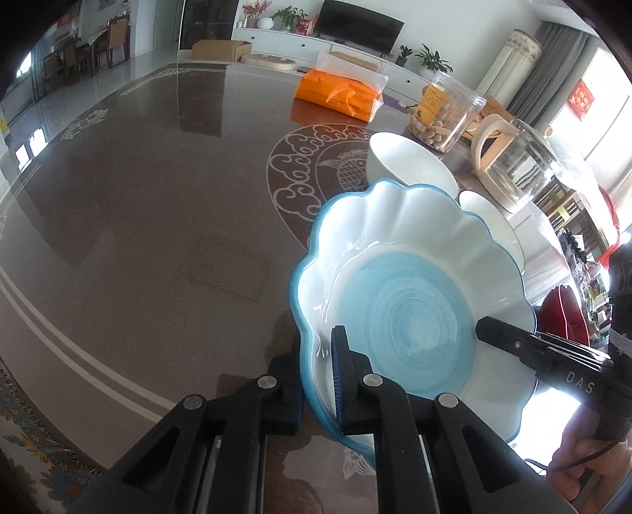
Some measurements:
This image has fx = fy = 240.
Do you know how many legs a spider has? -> A spider has eight legs.
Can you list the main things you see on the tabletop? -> Scalloped dish, white bowls, orange pack, jar, glass pitcher.
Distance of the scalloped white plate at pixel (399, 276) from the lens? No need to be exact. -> 16 cm
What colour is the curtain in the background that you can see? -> The curtain is grey.
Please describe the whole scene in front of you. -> I'm looking over a glossy brown table in a home, with a scalloped dish right by my gripper and bowls, a jar, a glass pitcher and a soft packet beyond it. Behind the table there is a low white cabinet with a television and potted plants, and a curtain hangs near the window. A hand and another black gripper labelled DAS are at the right.
